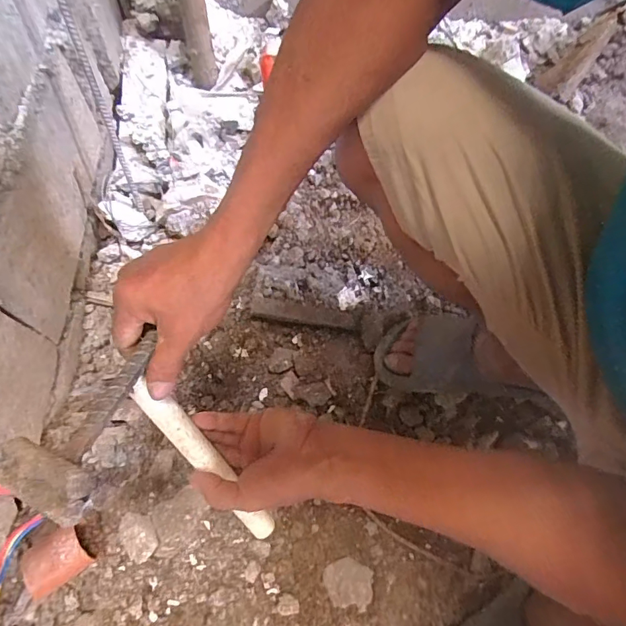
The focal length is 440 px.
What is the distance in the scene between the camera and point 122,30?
0.912 meters

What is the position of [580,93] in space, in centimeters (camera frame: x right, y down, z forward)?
(56.9, -46.8, 95.7)

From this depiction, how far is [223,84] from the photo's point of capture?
3.018 ft

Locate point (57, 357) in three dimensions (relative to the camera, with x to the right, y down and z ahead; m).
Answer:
(-0.378, 0.065, 0.652)

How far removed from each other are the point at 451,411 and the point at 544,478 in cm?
34.7

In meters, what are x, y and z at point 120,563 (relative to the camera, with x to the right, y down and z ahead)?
(-0.240, 0.312, 0.551)

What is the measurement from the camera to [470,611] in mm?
561

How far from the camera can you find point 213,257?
0.331 m

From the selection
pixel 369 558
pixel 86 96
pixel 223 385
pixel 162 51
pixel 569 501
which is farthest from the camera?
pixel 162 51

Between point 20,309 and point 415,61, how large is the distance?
540 mm

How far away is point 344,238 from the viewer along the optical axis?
2.545 feet

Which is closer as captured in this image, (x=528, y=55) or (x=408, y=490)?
(x=408, y=490)

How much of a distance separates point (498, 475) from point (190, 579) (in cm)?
40.9

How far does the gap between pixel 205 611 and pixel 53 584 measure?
0.589 feet

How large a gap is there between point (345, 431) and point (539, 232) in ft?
0.731

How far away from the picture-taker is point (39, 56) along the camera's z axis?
1.981ft

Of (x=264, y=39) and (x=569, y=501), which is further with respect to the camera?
(x=264, y=39)

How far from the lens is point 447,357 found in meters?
0.625

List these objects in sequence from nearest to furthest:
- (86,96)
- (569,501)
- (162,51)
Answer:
(569,501)
(86,96)
(162,51)

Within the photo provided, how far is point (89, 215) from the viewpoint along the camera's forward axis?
77.7 cm

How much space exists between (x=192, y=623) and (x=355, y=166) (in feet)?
1.806

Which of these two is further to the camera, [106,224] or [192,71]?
[192,71]

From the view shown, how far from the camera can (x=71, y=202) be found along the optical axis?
687 mm
